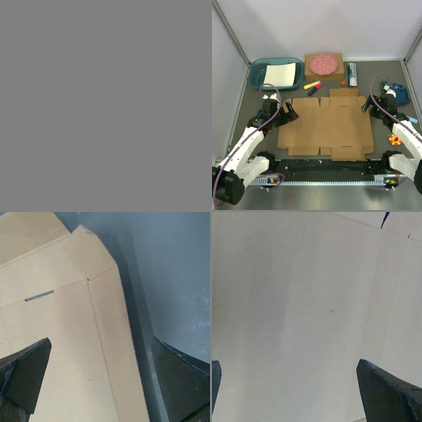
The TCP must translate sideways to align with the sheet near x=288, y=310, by 0.001m right.
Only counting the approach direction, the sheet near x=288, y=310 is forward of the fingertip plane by 0.103m.
